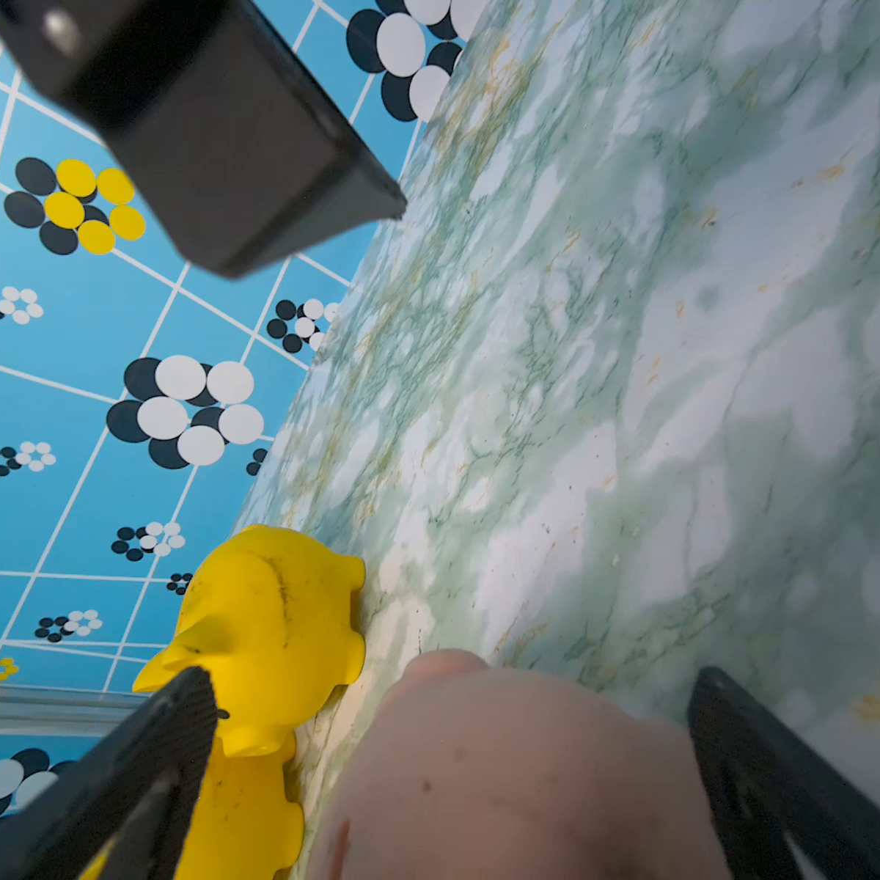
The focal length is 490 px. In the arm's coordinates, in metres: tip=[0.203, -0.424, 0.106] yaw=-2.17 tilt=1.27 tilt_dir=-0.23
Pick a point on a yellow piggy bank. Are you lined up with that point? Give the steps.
Yellow piggy bank: at (268, 633)
Spot straight below the gripper: (688, 726)
Offset right in the image ≈ -0.179 m
Offset up in the image ≈ 0.049 m
Image right, in the arm's axes = (cos(yaw), sin(yaw)) = (cos(-2.17), sin(-2.17)) = (-0.564, -0.826)
Image up, in the arm's axes = (-sin(yaw), cos(yaw)) = (0.826, -0.564)
Move = offset right × image right + offset up × image up = -0.179 × (-0.564, -0.826) + 0.049 × (0.826, -0.564) = (0.141, 0.120) m
New position = tip + move = (0.203, -0.424) + (0.141, 0.120) = (0.344, -0.304) m
Distance to move = √(0.141² + 0.120²) = 0.185 m
Lined up (within 0.02 m)? 0.185 ≥ 0.02, so no
